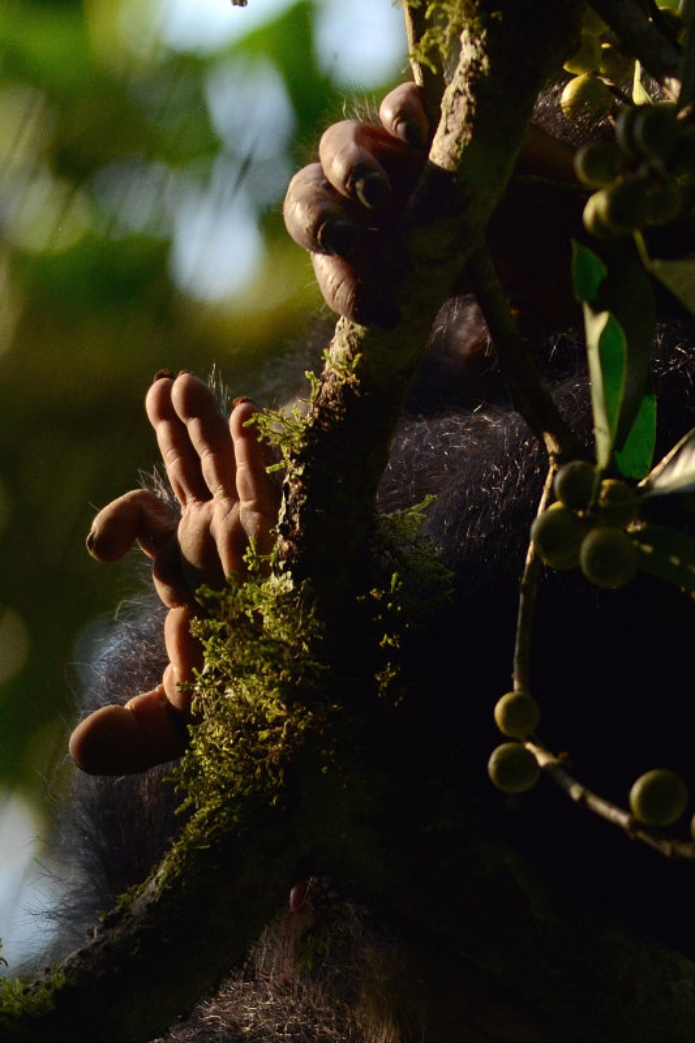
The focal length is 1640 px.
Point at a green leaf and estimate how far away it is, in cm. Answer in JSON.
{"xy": [617, 355], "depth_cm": 53.5}
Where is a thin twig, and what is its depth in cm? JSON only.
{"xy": [530, 602], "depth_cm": 56.4}
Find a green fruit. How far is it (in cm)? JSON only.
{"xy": [558, 536], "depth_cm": 51.6}
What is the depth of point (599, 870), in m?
0.83
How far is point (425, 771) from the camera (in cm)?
70.2
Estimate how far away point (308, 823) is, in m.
0.69
